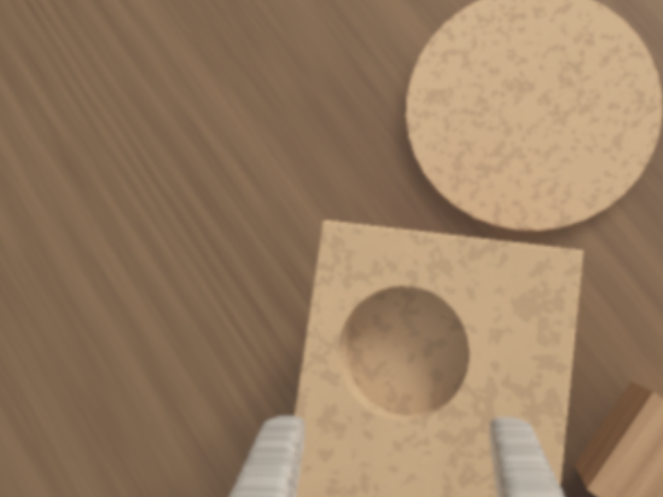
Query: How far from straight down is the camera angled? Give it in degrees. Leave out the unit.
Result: 15
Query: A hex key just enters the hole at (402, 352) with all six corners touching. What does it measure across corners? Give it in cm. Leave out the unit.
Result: 3
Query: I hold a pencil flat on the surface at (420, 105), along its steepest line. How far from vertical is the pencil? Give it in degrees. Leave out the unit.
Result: 90
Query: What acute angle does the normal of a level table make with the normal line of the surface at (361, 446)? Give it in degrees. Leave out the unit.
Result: 0
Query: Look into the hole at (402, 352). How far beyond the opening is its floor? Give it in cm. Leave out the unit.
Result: 1
